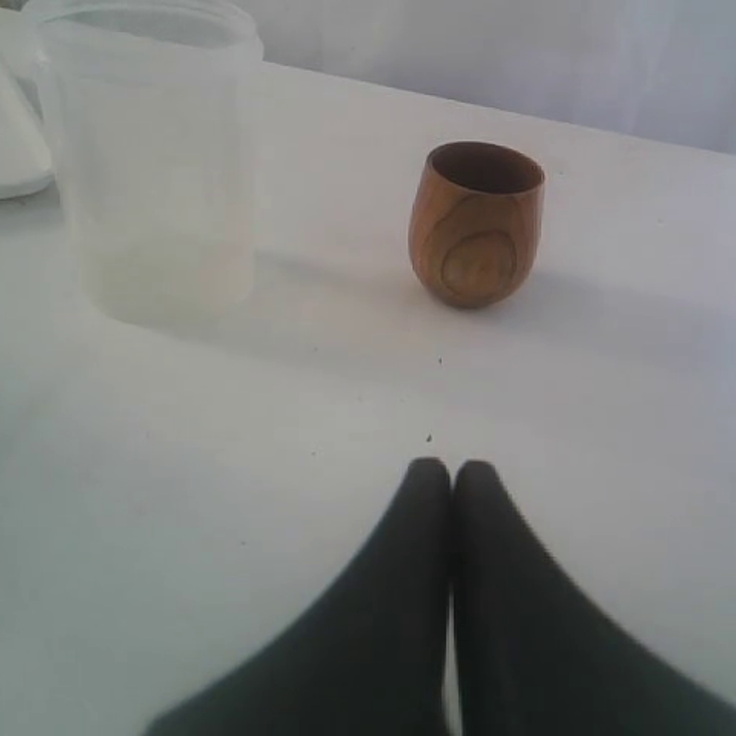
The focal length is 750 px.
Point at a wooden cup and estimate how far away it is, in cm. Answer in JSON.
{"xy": [474, 226], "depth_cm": 39.1}
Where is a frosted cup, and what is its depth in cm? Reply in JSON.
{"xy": [144, 80], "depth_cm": 30.5}
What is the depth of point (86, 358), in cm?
36.4
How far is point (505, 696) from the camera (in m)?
0.060
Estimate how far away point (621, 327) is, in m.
0.448
